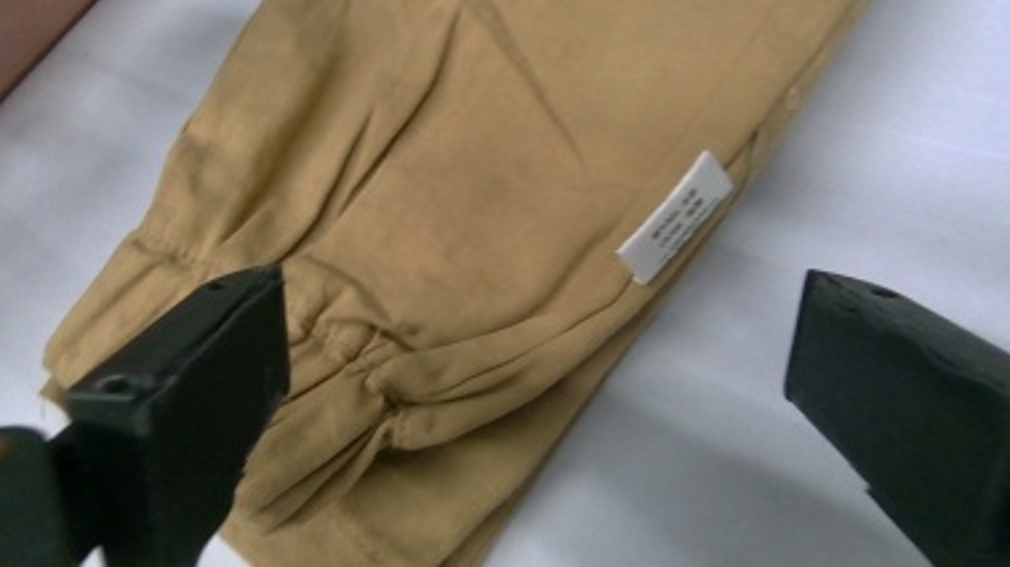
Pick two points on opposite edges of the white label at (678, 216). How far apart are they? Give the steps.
Physical span ≈ 2.6 cm
Endpoints: (630, 272), (723, 166)
Span in pixels = √((723 - 630)² + (272 - 166)²) = 141 px
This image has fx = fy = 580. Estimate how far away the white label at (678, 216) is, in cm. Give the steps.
Depth = focal length × physical span / span in pixels = 580 × 2.6 / 141 = 10.7 cm
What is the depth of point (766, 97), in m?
0.118
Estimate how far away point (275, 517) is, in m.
0.106
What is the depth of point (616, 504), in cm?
12.0
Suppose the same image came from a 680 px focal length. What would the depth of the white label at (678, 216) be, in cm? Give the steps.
Depth = focal length × physical span / span in pixels = 680 × 2.6 / 141 = 12.5 cm
